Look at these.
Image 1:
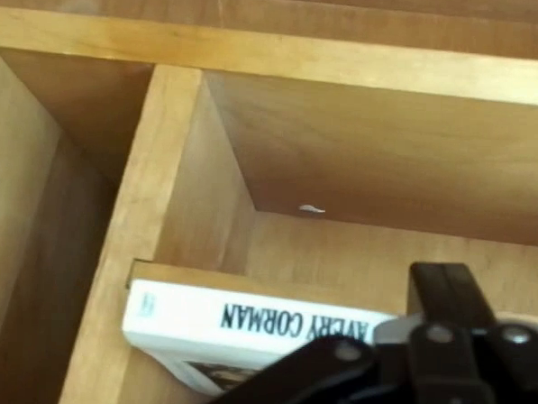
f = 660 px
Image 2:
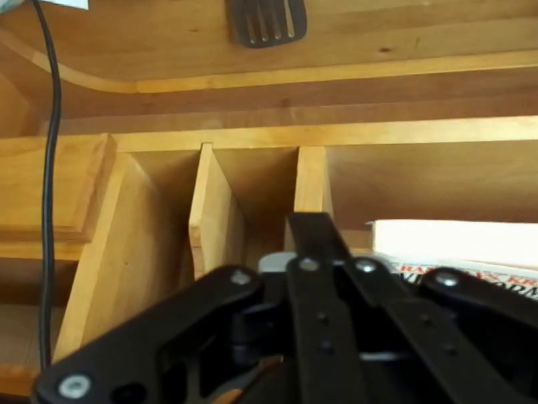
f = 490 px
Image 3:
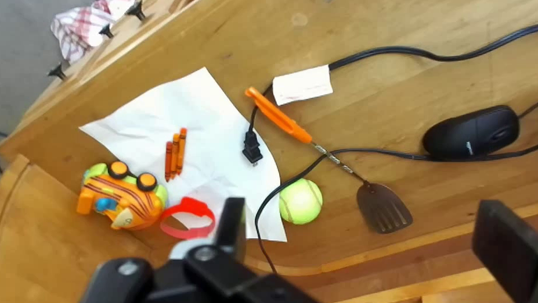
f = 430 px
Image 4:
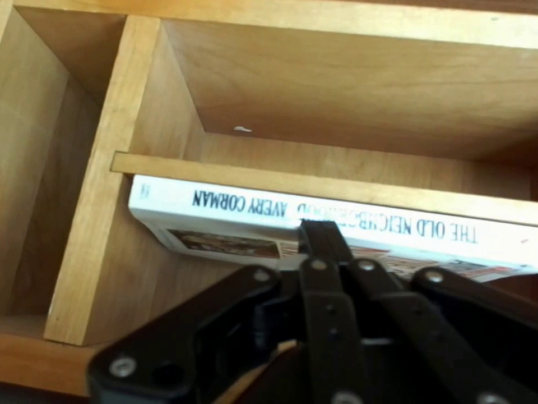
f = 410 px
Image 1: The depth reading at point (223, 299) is 200 mm.
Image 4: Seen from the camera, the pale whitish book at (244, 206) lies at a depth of 176 mm.
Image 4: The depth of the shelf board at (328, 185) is 177 mm.
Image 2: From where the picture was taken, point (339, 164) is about 356 mm away.
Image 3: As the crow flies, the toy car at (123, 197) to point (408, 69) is 415 mm.
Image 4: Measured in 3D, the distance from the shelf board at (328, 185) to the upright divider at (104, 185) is 99 mm.
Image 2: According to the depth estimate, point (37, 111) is 570 mm from the camera.
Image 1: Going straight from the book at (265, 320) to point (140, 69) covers 110 mm.
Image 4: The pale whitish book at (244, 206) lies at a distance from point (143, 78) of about 81 mm.
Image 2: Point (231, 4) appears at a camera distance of 425 mm.
